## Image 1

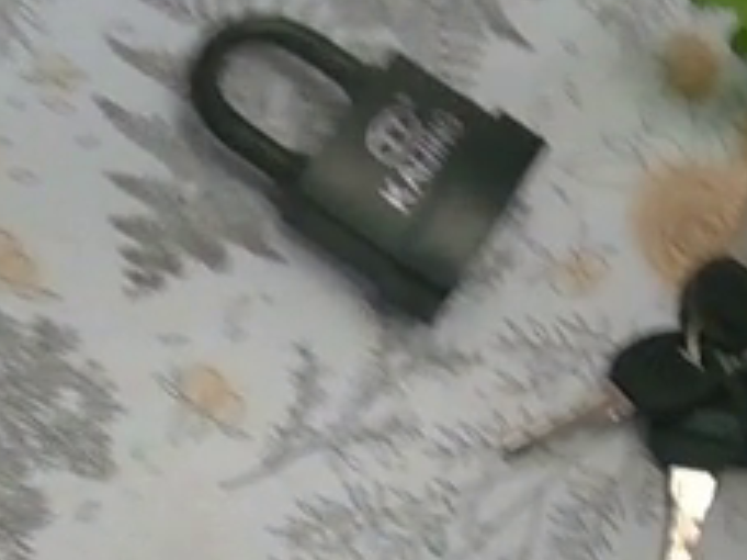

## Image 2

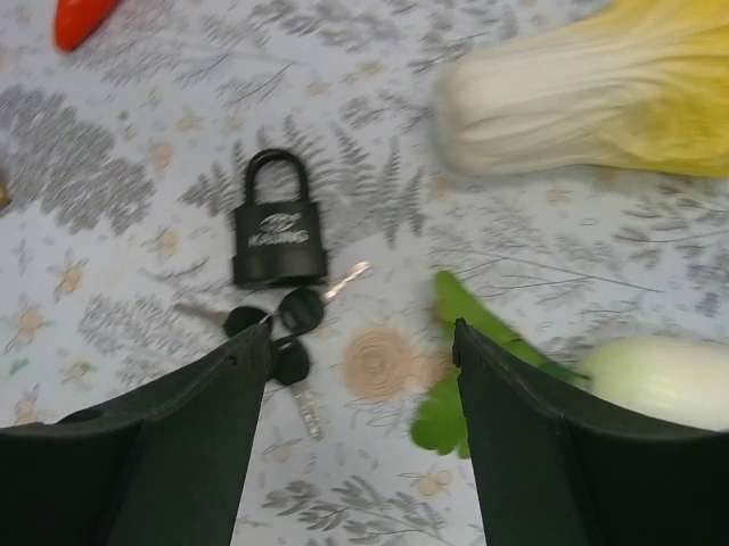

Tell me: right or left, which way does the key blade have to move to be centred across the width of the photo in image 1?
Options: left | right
left
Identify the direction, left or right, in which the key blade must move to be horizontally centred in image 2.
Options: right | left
right
